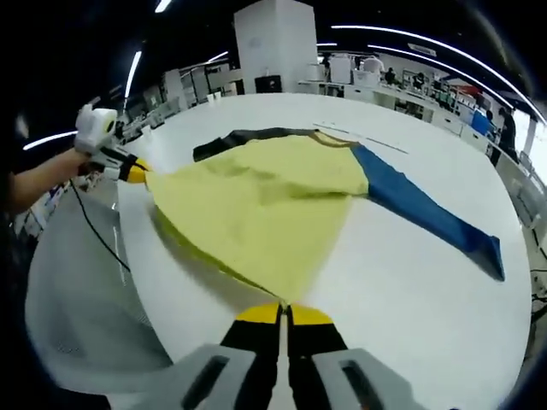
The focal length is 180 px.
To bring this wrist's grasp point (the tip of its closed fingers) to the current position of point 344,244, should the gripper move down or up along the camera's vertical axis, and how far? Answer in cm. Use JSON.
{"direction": "up", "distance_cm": 2.7}

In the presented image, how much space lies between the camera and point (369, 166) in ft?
0.993

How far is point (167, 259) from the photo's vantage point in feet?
0.699

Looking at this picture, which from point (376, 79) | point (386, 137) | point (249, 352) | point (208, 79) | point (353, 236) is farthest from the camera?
point (208, 79)

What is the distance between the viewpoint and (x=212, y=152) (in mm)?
399

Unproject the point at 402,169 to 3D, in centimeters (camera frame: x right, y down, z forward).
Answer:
(25.1, -10.6, 30.2)

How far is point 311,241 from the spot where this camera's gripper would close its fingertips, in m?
0.083

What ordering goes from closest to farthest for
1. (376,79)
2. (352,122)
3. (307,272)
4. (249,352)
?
(249,352) < (307,272) < (352,122) < (376,79)

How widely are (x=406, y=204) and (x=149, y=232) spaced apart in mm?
422

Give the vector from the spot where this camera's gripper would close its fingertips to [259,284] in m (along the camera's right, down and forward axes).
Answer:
(-0.032, 0.005, 0.034)

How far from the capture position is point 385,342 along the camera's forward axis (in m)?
0.120

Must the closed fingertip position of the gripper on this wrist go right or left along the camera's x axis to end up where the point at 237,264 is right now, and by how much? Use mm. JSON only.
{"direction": "left", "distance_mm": 57}

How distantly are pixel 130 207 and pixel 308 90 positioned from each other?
287.5 cm

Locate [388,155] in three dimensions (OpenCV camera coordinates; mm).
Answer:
(247, -149, 342)

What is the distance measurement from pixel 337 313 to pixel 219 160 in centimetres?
31.1

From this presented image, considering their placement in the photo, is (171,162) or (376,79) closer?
(171,162)

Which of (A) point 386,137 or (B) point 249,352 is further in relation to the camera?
(A) point 386,137

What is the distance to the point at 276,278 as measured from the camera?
6.59 inches

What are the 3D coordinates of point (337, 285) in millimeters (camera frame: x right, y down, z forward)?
(57, 67, 170)

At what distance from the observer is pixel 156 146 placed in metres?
0.628

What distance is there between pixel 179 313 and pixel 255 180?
0.220 metres

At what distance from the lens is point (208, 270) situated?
0.198m

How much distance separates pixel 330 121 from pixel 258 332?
605 millimetres

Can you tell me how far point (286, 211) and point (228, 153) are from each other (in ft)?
0.627

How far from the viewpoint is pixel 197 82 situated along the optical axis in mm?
4014

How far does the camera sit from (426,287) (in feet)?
0.479
